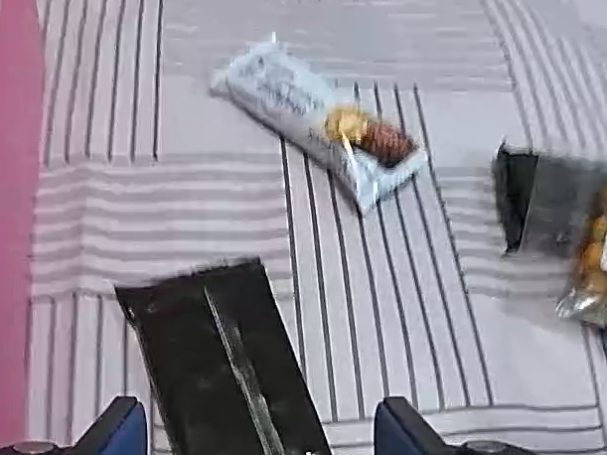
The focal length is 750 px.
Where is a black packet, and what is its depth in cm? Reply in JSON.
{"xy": [236, 412], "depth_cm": 27.3}
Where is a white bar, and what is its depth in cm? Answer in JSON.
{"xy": [321, 119], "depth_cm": 33.2}
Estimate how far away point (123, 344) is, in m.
0.29
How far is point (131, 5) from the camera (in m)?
0.40
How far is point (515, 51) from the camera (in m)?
0.41
